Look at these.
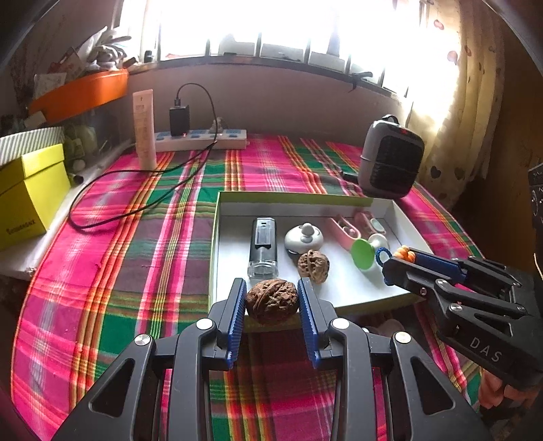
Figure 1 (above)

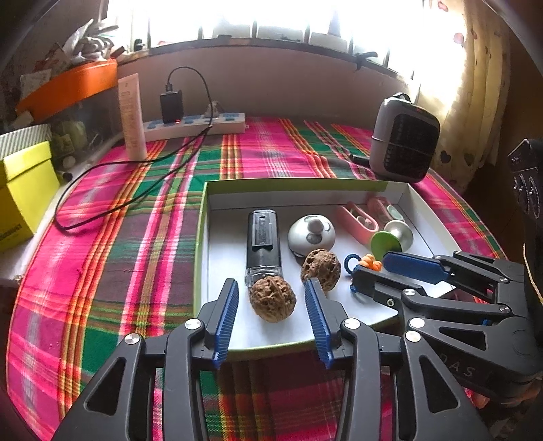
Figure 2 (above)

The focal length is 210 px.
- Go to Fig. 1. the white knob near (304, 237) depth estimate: 205 millimetres.
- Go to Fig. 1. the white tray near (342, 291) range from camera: 186 millimetres.
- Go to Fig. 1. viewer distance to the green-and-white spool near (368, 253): 195 millimetres.
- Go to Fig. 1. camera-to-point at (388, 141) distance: 277 millimetres.
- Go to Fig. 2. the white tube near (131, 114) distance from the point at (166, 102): 120 millimetres.
